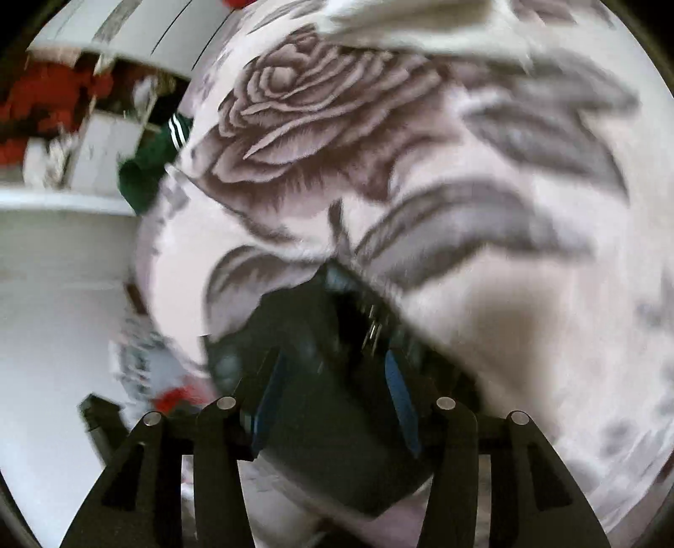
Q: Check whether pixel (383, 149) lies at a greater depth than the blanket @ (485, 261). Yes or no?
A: Yes
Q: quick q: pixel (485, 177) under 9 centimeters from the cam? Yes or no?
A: No
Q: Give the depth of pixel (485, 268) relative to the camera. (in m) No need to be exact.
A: 0.19 meters
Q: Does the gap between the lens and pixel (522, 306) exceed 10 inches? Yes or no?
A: No
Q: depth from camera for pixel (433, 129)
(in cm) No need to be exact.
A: 21 centimeters
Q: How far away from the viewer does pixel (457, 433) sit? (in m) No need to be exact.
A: 0.06 meters
